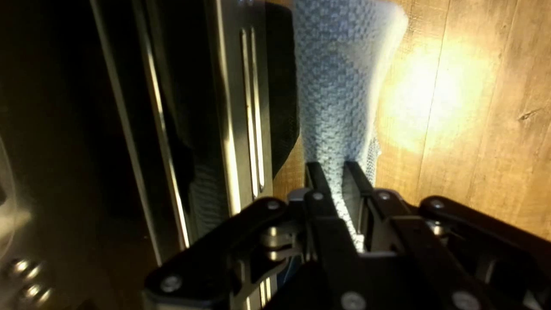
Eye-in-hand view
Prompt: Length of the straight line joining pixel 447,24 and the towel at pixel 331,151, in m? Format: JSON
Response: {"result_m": 0.85}

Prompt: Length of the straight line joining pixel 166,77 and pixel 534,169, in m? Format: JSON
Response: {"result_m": 1.12}

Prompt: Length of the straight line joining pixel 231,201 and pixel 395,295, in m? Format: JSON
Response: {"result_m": 0.11}

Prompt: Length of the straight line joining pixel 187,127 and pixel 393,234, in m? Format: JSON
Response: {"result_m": 0.09}

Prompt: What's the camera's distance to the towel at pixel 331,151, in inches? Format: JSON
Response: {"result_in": 7}

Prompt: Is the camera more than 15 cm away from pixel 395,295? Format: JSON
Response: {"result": false}

